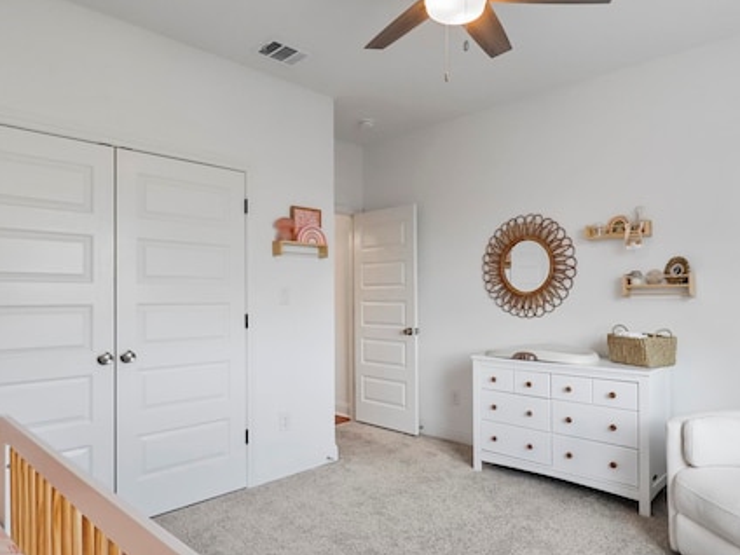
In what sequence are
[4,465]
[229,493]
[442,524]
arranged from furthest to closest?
1. [229,493]
2. [442,524]
3. [4,465]

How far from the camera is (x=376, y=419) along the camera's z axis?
4.45 m

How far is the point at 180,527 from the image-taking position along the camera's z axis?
8.58 ft

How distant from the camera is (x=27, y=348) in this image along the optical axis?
7.93ft

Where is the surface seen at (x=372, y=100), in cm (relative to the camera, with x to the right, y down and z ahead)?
(3, -127, 365)

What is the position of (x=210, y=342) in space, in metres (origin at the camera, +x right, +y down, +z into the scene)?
(-0.91, 0.38, 3.00)

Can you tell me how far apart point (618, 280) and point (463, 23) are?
1.97m

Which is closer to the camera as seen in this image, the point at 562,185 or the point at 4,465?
the point at 4,465

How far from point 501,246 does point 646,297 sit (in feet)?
3.50

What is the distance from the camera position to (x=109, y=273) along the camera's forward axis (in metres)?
2.66

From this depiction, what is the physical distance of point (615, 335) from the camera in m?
2.79

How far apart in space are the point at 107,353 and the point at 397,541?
1699 mm

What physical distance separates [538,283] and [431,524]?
1751 mm

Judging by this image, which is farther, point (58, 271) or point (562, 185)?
point (562, 185)

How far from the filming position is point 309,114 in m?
3.51

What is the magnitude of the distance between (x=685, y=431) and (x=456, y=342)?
77.7 inches

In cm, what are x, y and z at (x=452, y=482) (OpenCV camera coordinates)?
(52, 127, 307)

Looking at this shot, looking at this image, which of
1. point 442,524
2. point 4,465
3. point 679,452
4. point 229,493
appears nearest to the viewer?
point 4,465

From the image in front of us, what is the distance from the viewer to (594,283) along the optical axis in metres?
3.17

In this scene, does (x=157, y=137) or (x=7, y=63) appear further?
(x=157, y=137)

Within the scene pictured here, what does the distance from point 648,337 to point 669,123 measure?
129 centimetres

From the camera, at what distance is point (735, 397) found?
2.58m

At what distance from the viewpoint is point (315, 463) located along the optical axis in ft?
11.3
